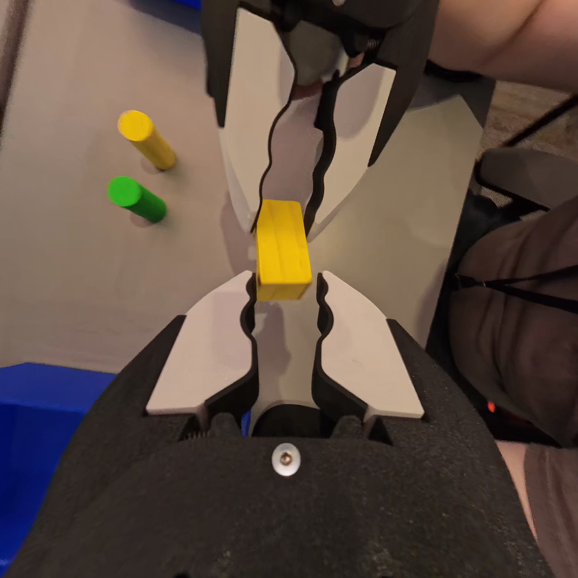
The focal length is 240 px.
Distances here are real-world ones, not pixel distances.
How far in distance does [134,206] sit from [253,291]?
0.21m

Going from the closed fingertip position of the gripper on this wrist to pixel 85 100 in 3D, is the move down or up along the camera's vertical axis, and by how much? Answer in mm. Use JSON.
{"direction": "up", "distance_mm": 221}

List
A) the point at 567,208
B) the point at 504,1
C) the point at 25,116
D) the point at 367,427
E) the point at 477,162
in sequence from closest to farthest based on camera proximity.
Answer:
the point at 367,427, the point at 504,1, the point at 25,116, the point at 567,208, the point at 477,162

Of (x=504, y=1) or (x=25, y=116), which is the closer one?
(x=504, y=1)

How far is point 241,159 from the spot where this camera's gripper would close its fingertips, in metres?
0.07

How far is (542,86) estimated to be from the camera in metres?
0.28

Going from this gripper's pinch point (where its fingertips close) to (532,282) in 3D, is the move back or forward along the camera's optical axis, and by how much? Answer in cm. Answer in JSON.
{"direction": "forward", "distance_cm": 16.3}

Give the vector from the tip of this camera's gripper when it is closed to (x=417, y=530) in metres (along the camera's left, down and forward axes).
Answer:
(-0.023, 0.048, -0.103)

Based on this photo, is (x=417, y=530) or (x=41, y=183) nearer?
(x=417, y=530)

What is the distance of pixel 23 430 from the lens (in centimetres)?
29.9

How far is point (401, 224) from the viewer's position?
0.32 m

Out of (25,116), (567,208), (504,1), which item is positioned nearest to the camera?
(504,1)

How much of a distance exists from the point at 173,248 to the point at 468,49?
404mm

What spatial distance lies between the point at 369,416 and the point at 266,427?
0.28 meters

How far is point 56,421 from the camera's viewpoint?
30.1 cm

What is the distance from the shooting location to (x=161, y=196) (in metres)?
0.30

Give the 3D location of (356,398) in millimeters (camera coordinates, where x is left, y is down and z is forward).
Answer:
(-18, 30, 65)

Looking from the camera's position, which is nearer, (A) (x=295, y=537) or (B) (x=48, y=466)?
(A) (x=295, y=537)

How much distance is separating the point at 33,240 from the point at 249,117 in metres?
0.35

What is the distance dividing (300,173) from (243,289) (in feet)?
0.83

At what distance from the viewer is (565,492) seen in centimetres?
19.6

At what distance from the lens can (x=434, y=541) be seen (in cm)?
4.0

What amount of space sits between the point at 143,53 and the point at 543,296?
0.56m

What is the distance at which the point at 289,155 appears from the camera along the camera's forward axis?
31.1cm

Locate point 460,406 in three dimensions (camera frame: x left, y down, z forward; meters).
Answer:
(-0.045, 0.031, 0.064)

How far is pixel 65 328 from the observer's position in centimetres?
30.2

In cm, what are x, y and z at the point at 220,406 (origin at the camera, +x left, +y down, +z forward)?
(1.8, 3.2, 6.5)
